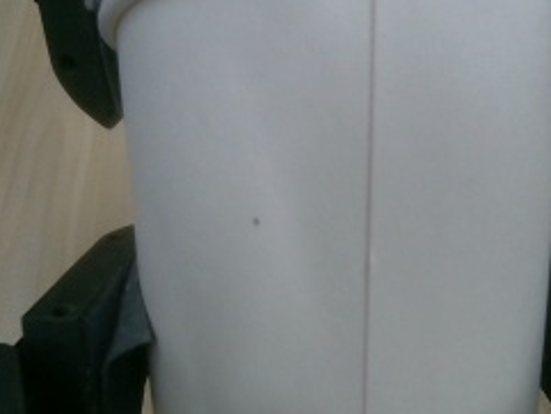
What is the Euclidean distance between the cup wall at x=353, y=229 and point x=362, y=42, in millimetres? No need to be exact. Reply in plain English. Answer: Roughly 18 mm.
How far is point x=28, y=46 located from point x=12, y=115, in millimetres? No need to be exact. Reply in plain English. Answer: Estimated: 43 mm.
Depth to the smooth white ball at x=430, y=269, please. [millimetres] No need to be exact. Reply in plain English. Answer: I can't tell, because I don't see any smooth white ball.
